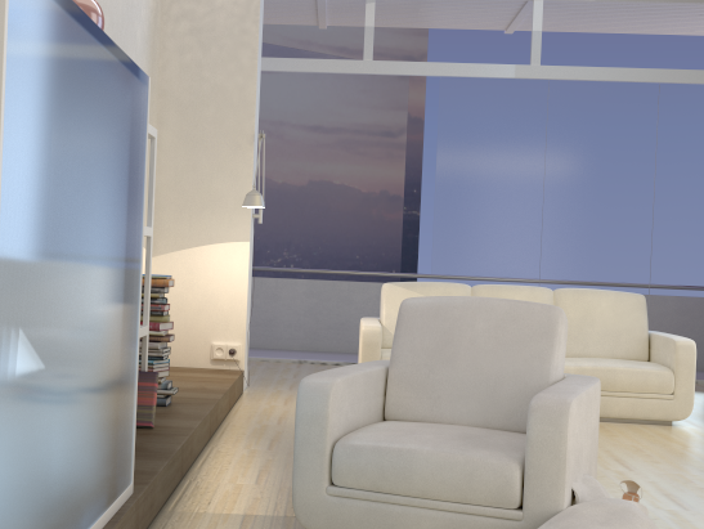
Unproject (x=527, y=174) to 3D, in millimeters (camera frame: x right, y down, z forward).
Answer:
(1609, -834, 10802)

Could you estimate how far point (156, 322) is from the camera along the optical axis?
19.6 ft

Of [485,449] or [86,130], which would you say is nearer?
[86,130]

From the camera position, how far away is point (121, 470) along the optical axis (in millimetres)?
3547

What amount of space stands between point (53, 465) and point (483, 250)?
840 centimetres

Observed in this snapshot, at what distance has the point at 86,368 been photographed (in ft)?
9.73

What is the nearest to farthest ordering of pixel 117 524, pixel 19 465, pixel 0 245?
pixel 0 245 → pixel 19 465 → pixel 117 524

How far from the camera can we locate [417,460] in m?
3.75

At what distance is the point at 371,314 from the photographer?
1188 cm

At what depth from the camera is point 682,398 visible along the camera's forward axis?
7.64 meters

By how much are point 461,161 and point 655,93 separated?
6.11 feet

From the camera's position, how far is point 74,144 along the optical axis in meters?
2.71

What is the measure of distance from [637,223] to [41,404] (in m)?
8.97

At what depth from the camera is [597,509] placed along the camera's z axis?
3.64 metres

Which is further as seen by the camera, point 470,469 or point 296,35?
point 296,35

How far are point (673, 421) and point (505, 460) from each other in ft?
14.9

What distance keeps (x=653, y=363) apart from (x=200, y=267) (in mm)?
3180

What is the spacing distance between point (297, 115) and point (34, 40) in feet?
46.8

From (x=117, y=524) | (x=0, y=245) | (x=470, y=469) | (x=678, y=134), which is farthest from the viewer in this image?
(x=678, y=134)

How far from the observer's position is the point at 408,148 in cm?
1848

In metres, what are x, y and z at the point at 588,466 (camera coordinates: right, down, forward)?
(0.82, 0.70, 4.07)

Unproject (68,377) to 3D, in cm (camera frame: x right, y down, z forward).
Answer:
(-70, 28, 276)

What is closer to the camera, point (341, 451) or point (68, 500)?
point (68, 500)
